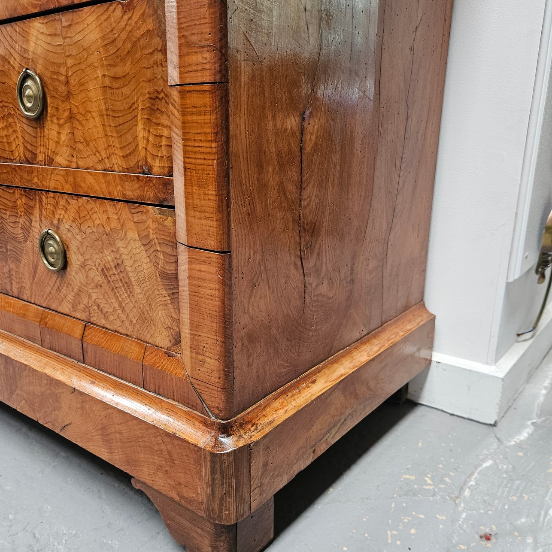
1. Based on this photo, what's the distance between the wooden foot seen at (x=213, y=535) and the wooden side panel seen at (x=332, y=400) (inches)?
About 9.8 in.
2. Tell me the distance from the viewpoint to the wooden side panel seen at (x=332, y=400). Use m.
About 1.132 m.
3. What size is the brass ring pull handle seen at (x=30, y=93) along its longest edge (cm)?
About 6.4 cm.
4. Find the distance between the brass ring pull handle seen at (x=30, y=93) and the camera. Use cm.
About 107.6 cm.
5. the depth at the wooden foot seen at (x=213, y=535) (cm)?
About 101.9 cm.
